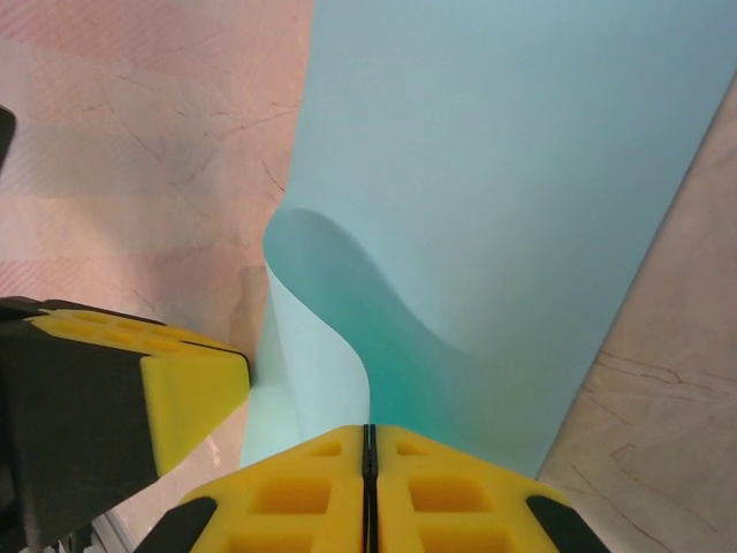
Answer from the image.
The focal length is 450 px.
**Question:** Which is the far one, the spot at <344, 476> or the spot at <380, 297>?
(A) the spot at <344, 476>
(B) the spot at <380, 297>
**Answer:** B

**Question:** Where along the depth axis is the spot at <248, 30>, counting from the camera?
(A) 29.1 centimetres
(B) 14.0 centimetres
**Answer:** B

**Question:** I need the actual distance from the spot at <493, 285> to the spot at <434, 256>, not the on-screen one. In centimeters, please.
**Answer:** 1.5 centimetres

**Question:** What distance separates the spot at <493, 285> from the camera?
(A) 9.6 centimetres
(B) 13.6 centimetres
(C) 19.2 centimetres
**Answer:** A

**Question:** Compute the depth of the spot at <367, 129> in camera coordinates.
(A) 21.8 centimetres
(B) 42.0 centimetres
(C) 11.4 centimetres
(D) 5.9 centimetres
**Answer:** C

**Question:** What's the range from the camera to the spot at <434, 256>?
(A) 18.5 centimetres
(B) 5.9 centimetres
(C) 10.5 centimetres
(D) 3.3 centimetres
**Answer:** C

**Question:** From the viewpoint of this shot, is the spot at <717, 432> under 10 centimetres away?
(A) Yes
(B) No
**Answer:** A

